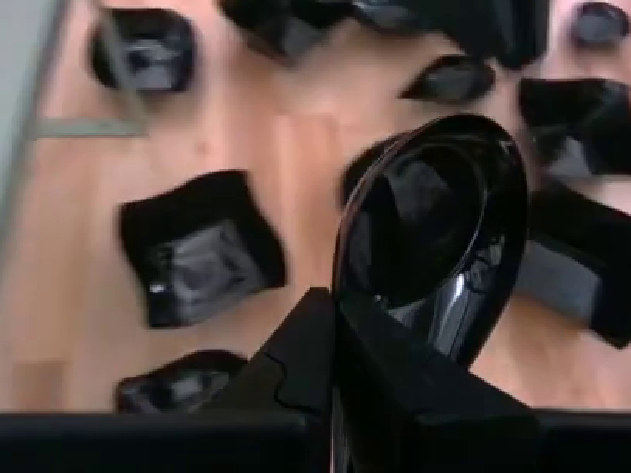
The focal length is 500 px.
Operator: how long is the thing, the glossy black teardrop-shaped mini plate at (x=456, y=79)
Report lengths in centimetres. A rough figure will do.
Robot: 6 centimeters.
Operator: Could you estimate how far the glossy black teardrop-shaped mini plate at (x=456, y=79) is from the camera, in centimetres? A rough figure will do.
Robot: 39 centimeters.
